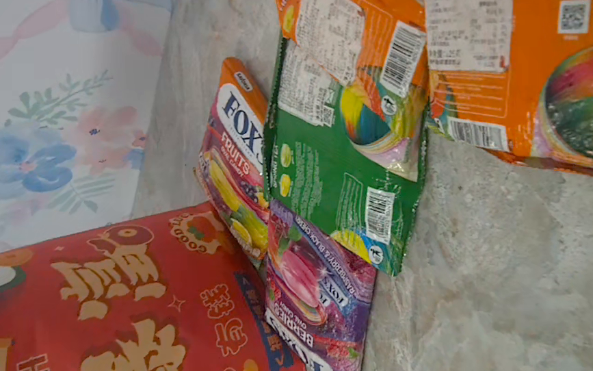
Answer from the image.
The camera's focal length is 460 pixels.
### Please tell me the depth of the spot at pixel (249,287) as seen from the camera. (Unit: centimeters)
47.9 centimeters.

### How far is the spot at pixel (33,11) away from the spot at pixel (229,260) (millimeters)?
344 millimeters.

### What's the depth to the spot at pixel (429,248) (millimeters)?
298 millimeters.

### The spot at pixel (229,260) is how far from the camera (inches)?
19.1 inches.

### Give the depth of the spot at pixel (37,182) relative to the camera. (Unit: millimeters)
792 millimeters.

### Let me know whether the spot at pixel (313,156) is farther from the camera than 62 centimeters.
No.

